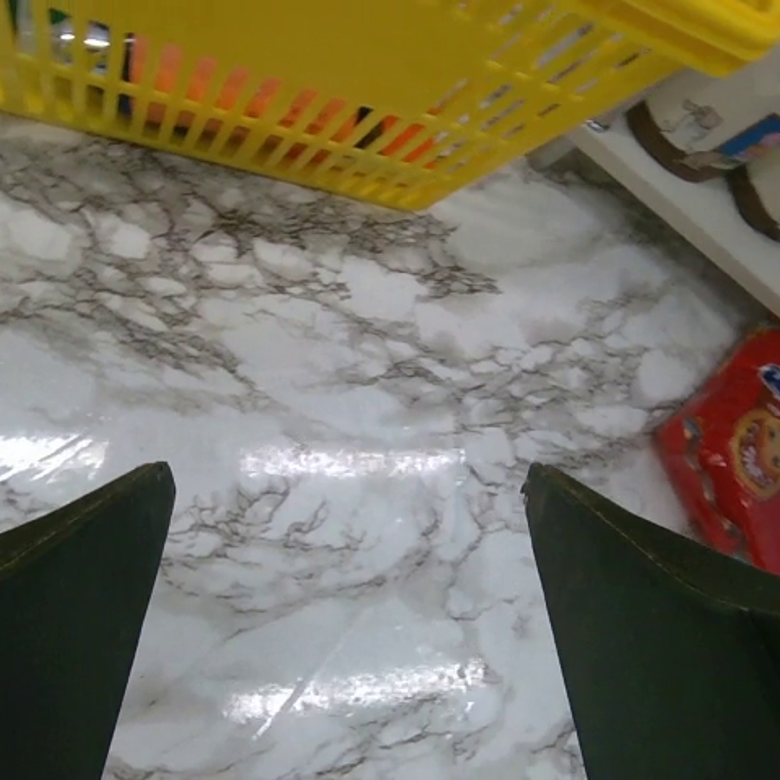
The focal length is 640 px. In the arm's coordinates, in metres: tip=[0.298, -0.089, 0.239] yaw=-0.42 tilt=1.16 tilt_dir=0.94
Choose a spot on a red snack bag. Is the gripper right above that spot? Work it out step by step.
Red snack bag: pixel (761, 462)
Spot straight below the gripper: (182, 517)
Error right in the picture ≈ 0.400 m
Error up in the picture ≈ 0.045 m
Picture right, in the arm's axes = (cos(yaw), sin(yaw)) = (cos(-0.42), sin(-0.42)) = (0.913, -0.408)
Picture up, in the arm's axes = (-sin(yaw), cos(yaw)) = (0.408, 0.913)
Move = error right × picture right + error up × picture up = 0.400 × (0.913, -0.408) + 0.045 × (0.408, 0.913) = (0.384, -0.122) m
New position = tip + move = (0.298, -0.089) + (0.384, -0.122) = (0.682, -0.211) m
Length of the move = √(0.384² + (-0.122)²) = 0.403 m
Lined up (within 0.02 m)? 0.403 ≥ 0.02, so no
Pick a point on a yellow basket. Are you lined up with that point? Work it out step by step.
Yellow basket: pixel (381, 101)
Spot straight below the gripper: (182, 517)
Error right in the picture ≈ 0.057 m
Error up in the picture ≈ 0.191 m
Picture right, in the arm's axes = (cos(yaw), sin(yaw)) = (cos(-0.42), sin(-0.42)) = (0.913, -0.408)
Picture up, in the arm's axes = (-sin(yaw), cos(yaw)) = (0.408, 0.913)
Move = error right × picture right + error up × picture up = 0.057 × (0.913, -0.408) + 0.191 × (0.408, 0.913) = (0.130, 0.151) m
New position = tip + move = (0.298, -0.089) + (0.130, 0.151) = (0.428, 0.062) m
Length of the move = √(0.130² + 0.151²) = 0.199 m
Lined up (within 0.02 m)? 0.199 ≥ 0.02, so no
